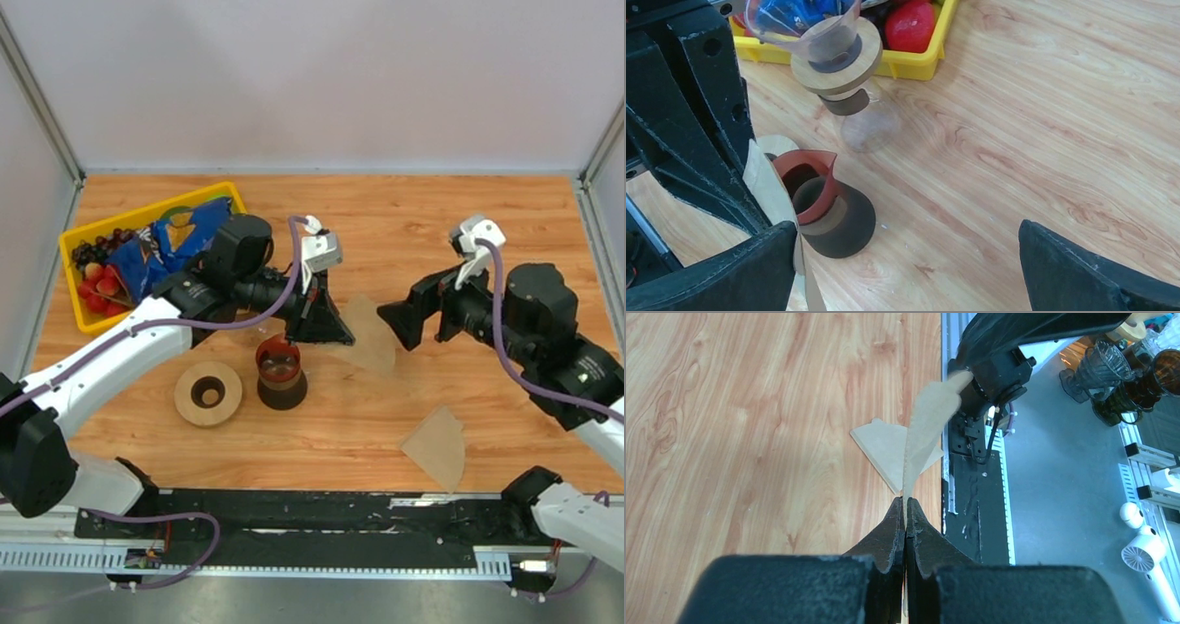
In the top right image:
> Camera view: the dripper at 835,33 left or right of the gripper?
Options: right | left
left
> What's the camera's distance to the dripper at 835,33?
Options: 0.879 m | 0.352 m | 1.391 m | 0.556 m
0.352 m
